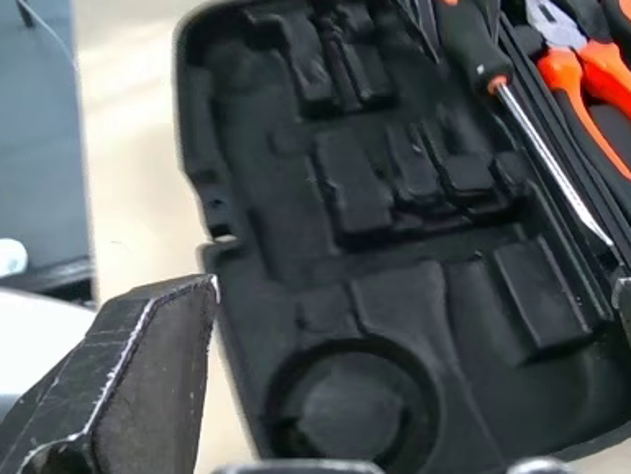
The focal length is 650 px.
Q1. Estimate the camera's range to pixel (205,51). Use metres. Return JSON.
A1. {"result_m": 0.31}

Q2. Tell me if pixel (35,307) is farther away than pixel (520,82). Return JSON.
A2. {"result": true}

Q3. What's farther from the viewpoint: pixel (497,230) or pixel (15,433)? Return JSON.
A3. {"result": "pixel (497,230)"}

Q4. How far back from the lens is pixel (222,154)? Use metres. Return JSON.
A4. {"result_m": 0.27}

Q5. From this vantage point, how far off is pixel (448,38)? Use metres. Return JSON.
A5. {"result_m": 0.29}

Q6. What is the distance between pixel (497,230) and pixel (222,154), measured point to point? Use metres. Return JSON.
A6. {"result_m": 0.11}

Q7. What is the direct line distance between pixel (35,307) and pixel (448,38)? Use metres. Return JSON.
A7. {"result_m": 0.33}

